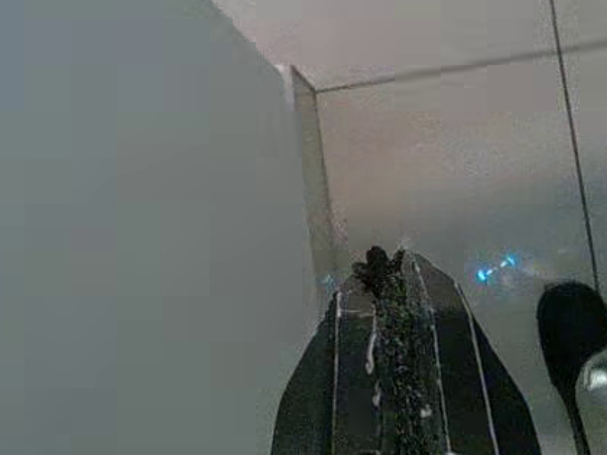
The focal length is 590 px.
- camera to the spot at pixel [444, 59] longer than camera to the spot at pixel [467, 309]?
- yes
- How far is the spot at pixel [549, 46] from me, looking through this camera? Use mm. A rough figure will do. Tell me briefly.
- It's 626 mm away.
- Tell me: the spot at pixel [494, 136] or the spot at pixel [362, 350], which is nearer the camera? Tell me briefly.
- Should be the spot at pixel [362, 350].
